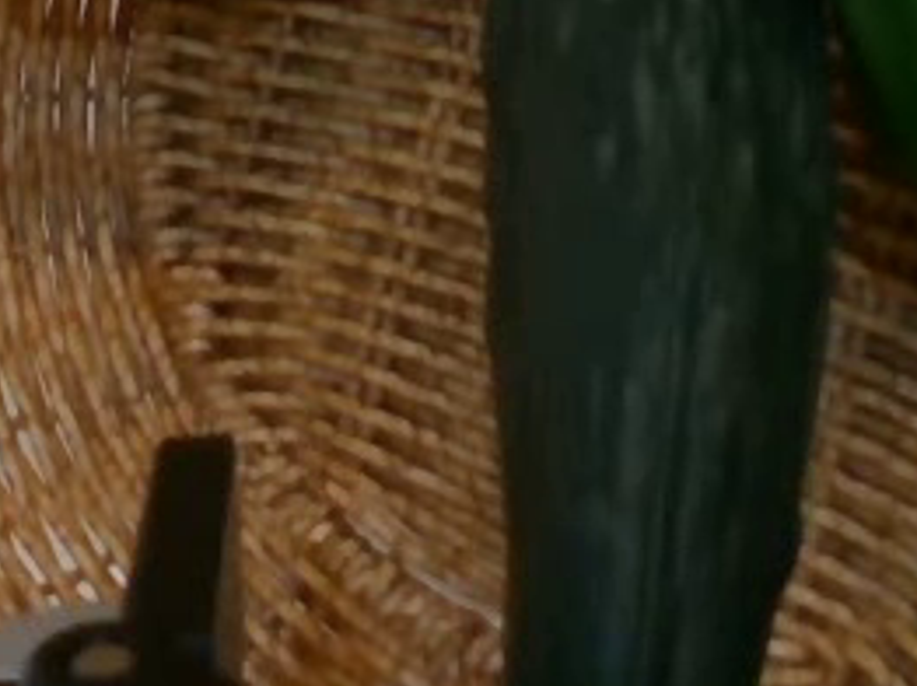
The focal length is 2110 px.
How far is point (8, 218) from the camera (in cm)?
29.8
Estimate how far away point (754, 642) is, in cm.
19.3
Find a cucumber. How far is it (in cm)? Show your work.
Pixel: (659, 5)
Edge pixels: (487, 65), (827, 61)
Size in pixels = √((827 − 487)² + (65 − 61)²) = 340 px
Physical size ≈ 3.4 cm
Depth = focal length × physical size / size in pixels = 2110 × 3.4 / 340 = 21.1 cm
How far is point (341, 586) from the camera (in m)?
0.278
